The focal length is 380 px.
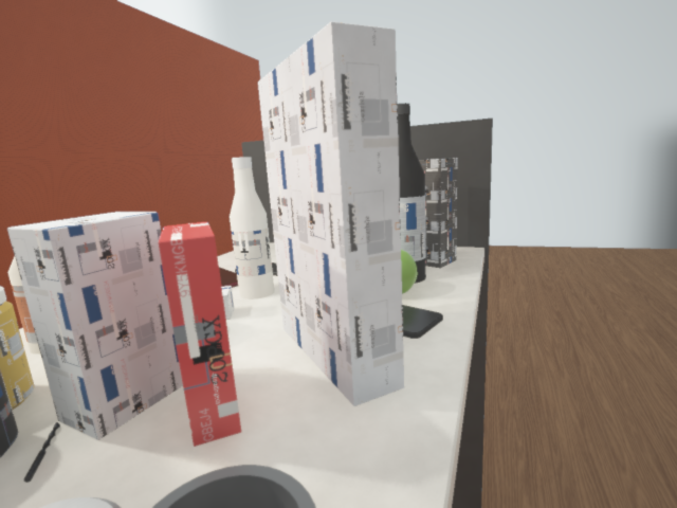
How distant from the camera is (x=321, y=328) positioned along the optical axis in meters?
0.383

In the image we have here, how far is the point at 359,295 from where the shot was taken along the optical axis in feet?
1.051

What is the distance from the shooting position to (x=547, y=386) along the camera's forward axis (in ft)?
5.873

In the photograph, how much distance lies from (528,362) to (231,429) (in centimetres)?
206.0

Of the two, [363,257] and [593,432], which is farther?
[593,432]

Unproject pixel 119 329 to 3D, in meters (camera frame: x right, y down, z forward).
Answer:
(-0.188, 0.065, 0.327)

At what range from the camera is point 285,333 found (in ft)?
1.634

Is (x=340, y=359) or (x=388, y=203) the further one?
(x=340, y=359)

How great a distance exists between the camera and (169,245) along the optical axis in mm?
267

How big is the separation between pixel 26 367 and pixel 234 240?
12.32 inches

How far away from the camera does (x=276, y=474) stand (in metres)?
0.209

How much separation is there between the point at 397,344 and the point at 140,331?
23.3 centimetres

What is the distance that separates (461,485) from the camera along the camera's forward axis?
106.5 cm

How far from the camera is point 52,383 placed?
0.333m

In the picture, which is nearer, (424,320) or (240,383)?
(240,383)

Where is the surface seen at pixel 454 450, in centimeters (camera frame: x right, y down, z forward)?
(8.6, 14.6, 28.4)

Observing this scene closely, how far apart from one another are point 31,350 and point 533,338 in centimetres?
239.1
